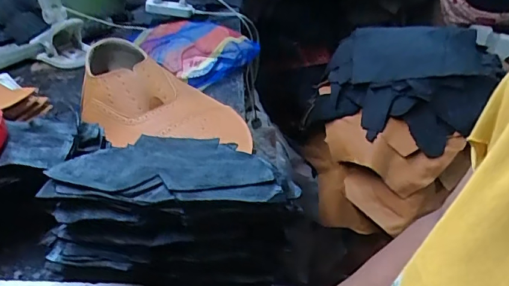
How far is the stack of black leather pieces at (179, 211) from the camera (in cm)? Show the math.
Edges: (38, 197), (287, 208)
Physical size ~ 22.8 cm
Size in the image = sqrt((287 - 38)**2 + (208 - 197)**2) = 249 px
Focal length ~ 450 px
Distance from the camera = focal length * physical size / size in the image = 450 * 22.8 / 249 = 41.2 cm
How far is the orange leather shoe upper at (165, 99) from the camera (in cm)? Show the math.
Edges: (90, 46), (252, 152)
Physical size ~ 27.8 cm
Size in the image = sqrt((252 - 90)**2 + (152 - 46)**2) = 194 px
Distance from the camera = focal length * physical size / size in the image = 450 * 27.8 / 194 = 64.5 cm
